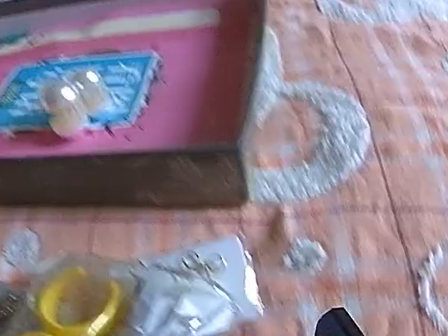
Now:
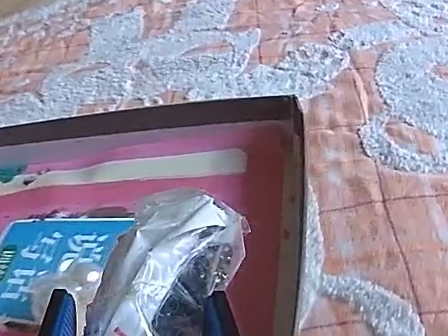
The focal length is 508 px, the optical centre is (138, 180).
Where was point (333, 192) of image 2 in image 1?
[291, 34]
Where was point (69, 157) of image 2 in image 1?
[68, 21]
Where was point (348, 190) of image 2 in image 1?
[304, 32]
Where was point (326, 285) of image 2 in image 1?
[284, 89]
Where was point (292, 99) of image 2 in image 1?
out of view
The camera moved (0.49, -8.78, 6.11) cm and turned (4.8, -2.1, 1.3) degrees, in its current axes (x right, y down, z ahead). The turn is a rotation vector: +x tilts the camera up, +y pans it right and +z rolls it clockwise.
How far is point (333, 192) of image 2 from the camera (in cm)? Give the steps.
Match in image 1: (291, 34)
Lens distortion: too large to triangulate
Depth by eye ≈ 29.1 cm
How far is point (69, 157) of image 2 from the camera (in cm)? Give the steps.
Match in image 1: (68, 21)
Lens distortion: too large to triangulate
Depth by eye ≈ 39.6 cm
